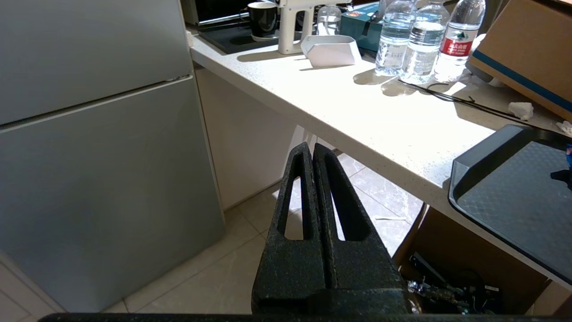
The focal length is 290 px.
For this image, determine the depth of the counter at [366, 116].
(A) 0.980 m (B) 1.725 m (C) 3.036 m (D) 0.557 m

D

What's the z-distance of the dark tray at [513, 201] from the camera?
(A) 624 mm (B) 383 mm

B

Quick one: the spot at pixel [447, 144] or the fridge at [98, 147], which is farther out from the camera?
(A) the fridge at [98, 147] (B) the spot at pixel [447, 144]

A

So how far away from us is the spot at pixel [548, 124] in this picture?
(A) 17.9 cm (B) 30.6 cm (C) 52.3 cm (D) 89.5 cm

C

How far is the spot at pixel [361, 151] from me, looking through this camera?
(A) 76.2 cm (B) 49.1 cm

B

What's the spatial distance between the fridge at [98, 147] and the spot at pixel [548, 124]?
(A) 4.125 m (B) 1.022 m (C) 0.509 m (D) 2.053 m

B

